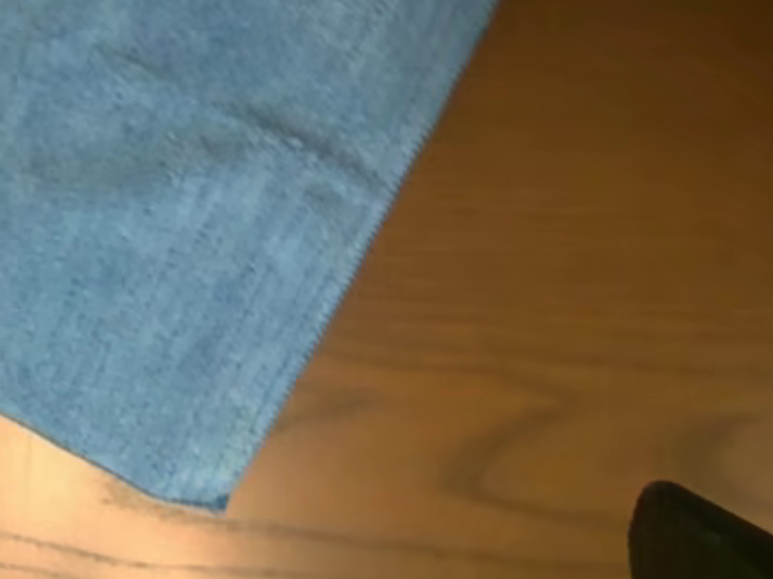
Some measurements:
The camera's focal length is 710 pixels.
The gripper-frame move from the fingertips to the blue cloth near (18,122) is 10.6cm left, 1.3cm up and 20.0cm forward.
